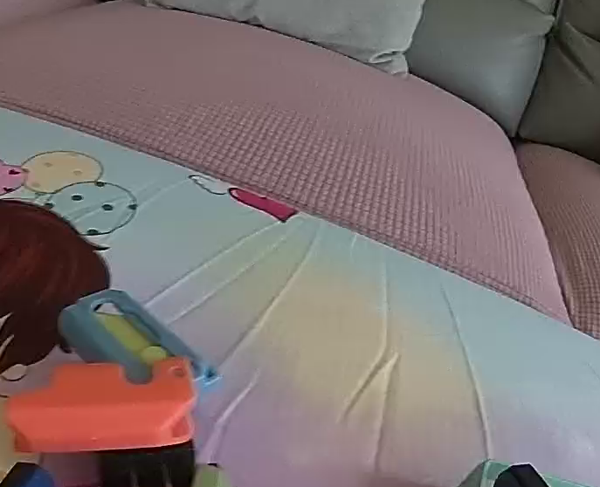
### In terms of distance from the camera, does the spot at pixel <552, 222> exceed the spot at pixel <67, 68>? (yes/no)
Yes.

### Say which is more distant from the camera: the spot at pixel <129, 264> or the spot at pixel <319, 478>.
The spot at pixel <129, 264>.

### Quick check: how far is the spot at pixel <319, 478> from the spot at pixel <552, 222>?
54.0 centimeters.

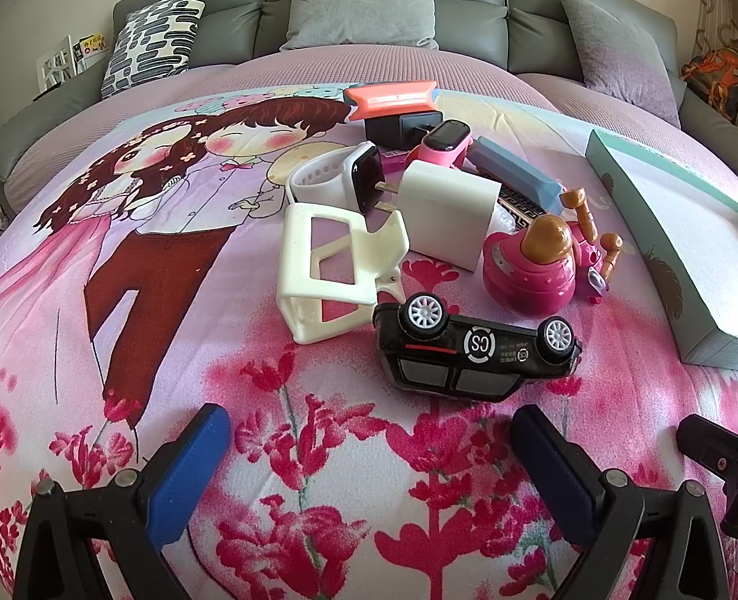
### In terms of distance from the camera, does the spot at pixel <562, 231> exceed the spot at pixel <264, 185>? (yes/no)
No.

### Say which is more distant from the camera: the spot at pixel <179, 273> or the spot at pixel <521, 414>.
The spot at pixel <179, 273>.

### Quick check: how far is the spot at pixel <179, 273> from the spot at pixel <264, 185>?
8.7 centimeters.

